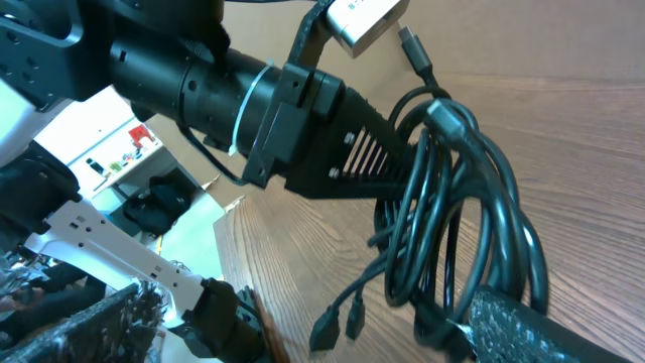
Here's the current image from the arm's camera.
Tell me how far into the scene the surface at (628,267) sits, measured from the camera. Give it in centimetres. Use a full sentence.
Answer: Seen from the camera, the surface at (628,267) lies at a depth of 35.3 centimeters.
Quick one: the surface at (292,155) nearer the lens than the surface at (53,85)? Return a boolean.
Answer: true
how far between the surface at (628,267) and the surface at (48,239)
Give it in centimetres. Use a full sentence.
Answer: Measured point to point, the surface at (628,267) and the surface at (48,239) are 62.7 centimeters apart.
Who's closer to the camera, the surface at (493,40) or the surface at (411,184)? Use a full sentence.
Answer: In the depth comparison of the surface at (493,40) and the surface at (411,184), the closer one is the surface at (411,184).
What is the true 3D distance from the surface at (139,172) to the surface at (53,85) (centimetres)? Use a full sentence.
Answer: The vector from the surface at (139,172) to the surface at (53,85) has a length of 384.2 centimeters.
the depth at the surface at (48,239) (centimetres)? Use a full sentence.
Answer: Looking through the camera, the surface at (48,239) is about 34.9 centimeters away.
i need the depth for the surface at (139,172)
Give it in centimetres. Use a full sentence.
Answer: The camera sees the surface at (139,172) at a depth of 357.3 centimeters.
